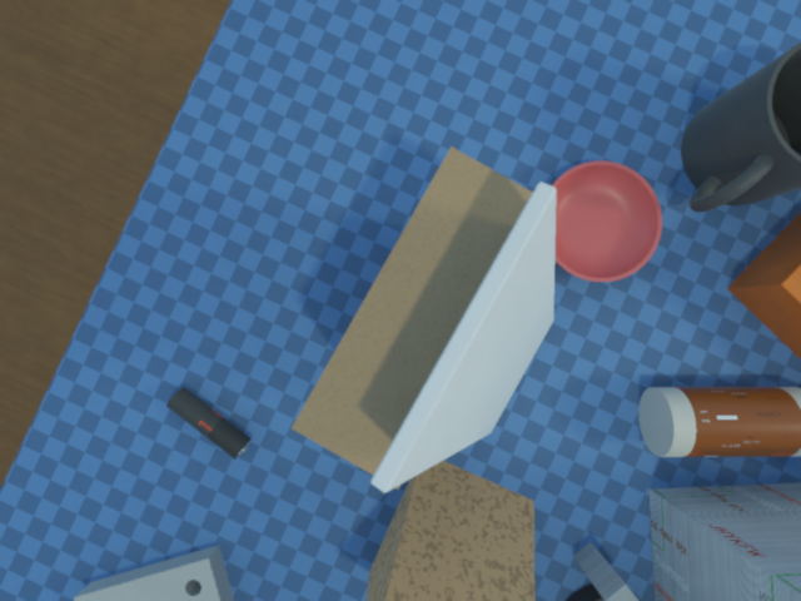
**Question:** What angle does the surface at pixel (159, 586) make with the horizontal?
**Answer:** 0 degrees

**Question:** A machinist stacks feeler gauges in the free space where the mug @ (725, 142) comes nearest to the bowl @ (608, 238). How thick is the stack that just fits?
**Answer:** 1.8 cm

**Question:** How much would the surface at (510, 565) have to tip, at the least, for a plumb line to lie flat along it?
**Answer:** 34 degrees

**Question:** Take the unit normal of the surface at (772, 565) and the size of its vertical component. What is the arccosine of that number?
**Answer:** 90 degrees

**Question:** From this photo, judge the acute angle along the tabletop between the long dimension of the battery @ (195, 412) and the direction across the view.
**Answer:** 37 degrees

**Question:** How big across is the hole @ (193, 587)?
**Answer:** 1.2 cm

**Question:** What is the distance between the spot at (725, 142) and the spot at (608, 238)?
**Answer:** 9.6 cm

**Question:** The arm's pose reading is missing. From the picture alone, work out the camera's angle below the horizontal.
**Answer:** 89 degrees

